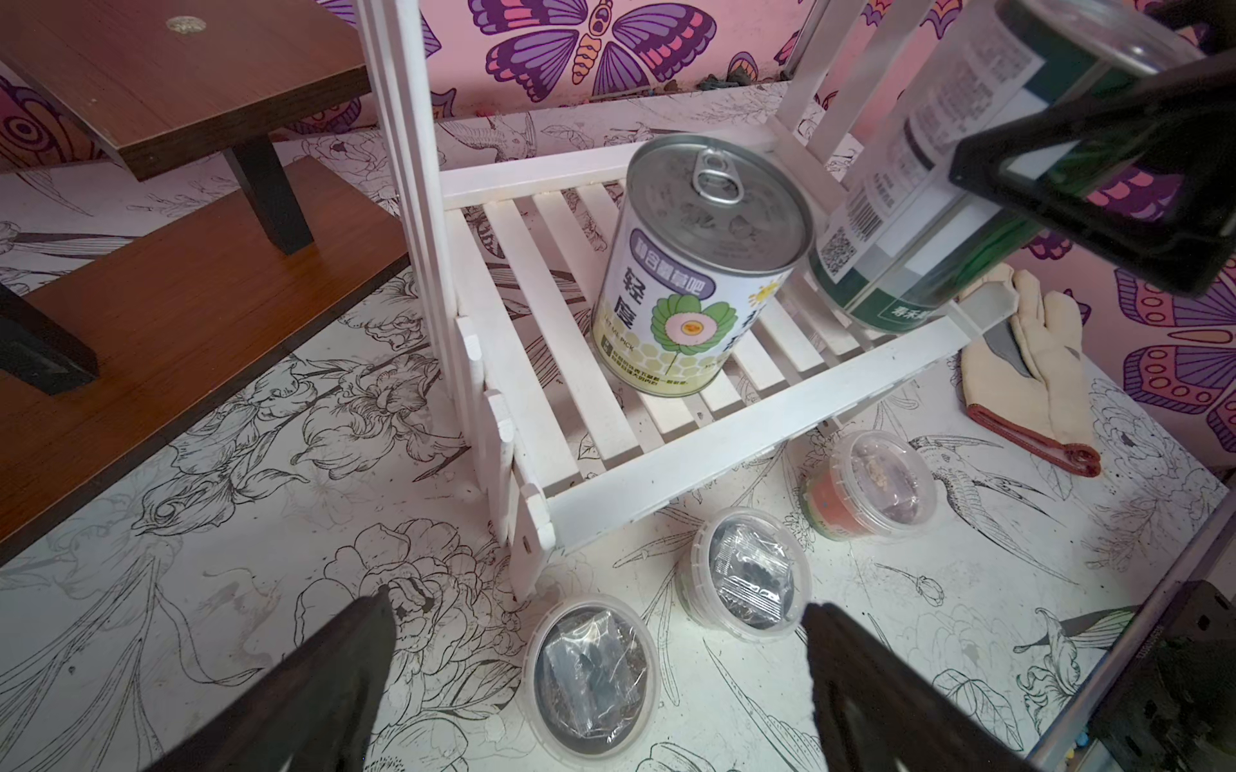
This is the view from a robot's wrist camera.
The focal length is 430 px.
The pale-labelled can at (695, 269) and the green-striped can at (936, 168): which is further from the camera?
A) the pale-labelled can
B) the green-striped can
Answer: B
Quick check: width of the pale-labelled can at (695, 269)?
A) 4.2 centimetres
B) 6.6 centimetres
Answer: B
